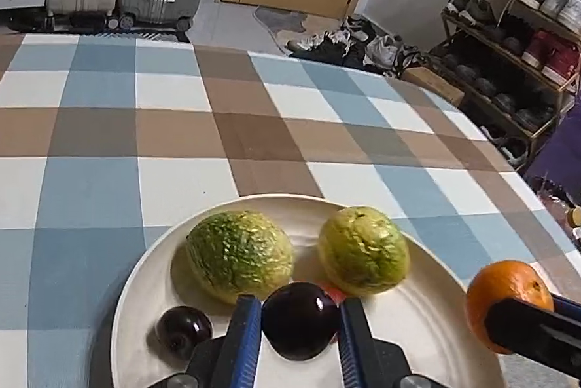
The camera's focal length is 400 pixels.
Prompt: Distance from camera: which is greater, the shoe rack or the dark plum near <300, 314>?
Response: The shoe rack.

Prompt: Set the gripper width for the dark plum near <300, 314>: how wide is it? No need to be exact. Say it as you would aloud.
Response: One inch.

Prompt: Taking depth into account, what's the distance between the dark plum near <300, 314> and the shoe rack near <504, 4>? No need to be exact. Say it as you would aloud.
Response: Seventy-nine inches.

